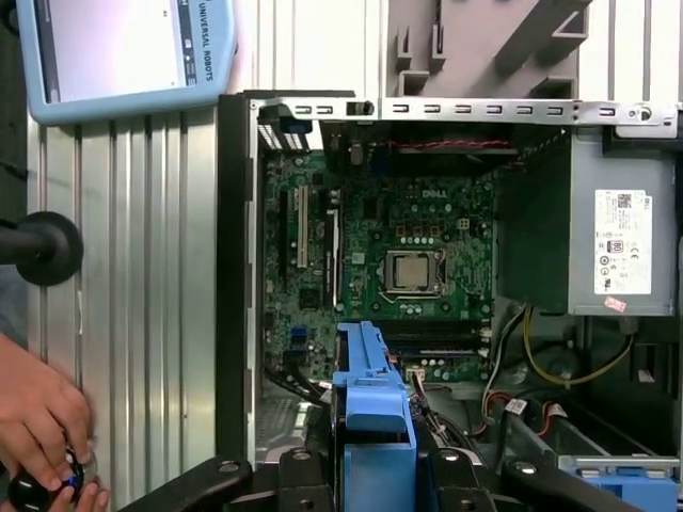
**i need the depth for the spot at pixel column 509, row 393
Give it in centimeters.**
44.8 cm.

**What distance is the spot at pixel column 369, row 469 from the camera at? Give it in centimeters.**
12.4 cm.

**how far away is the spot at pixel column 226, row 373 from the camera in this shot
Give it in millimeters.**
297 mm.

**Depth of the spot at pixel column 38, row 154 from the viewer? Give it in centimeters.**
46.8 cm.

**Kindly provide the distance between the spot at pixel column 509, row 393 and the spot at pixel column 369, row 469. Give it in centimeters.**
37.5 cm.

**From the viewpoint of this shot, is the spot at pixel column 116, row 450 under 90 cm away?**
Yes.

